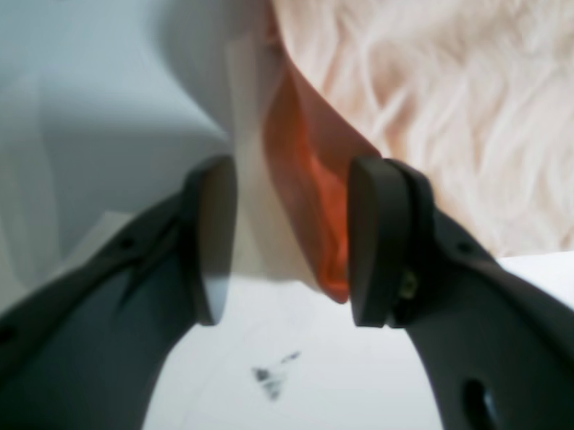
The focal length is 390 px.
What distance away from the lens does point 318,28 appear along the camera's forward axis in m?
0.126

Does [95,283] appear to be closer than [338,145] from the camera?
Yes

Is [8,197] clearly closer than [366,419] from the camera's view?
Yes

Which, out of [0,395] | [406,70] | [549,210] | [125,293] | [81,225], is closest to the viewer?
[0,395]

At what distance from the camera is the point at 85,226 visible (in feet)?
0.328

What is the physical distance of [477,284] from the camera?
7.1 cm

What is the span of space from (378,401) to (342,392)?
2.1cm

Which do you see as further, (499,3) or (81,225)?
(499,3)

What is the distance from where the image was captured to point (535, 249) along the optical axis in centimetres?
20.9

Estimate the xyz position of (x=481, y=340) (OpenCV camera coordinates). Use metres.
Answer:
(0.036, 0.023, 0.071)

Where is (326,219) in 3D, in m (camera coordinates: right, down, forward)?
(0.014, 0.001, 0.134)

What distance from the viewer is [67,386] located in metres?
0.061

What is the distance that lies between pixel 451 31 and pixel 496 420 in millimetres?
147

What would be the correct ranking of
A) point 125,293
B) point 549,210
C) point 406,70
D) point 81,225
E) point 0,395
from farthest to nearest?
1. point 549,210
2. point 406,70
3. point 81,225
4. point 125,293
5. point 0,395

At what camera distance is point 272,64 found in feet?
0.395

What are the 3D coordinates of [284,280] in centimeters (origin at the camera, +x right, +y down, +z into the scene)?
(-0.1, 2.1, 13.1)

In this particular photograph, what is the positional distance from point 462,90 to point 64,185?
0.498ft

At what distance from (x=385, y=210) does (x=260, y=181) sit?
49 mm

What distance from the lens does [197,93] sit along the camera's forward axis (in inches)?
4.36

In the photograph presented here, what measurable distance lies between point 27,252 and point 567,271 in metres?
0.279

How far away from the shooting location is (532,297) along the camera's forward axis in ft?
0.215

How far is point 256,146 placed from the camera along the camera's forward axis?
4.76 inches

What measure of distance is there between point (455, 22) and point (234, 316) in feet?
0.478
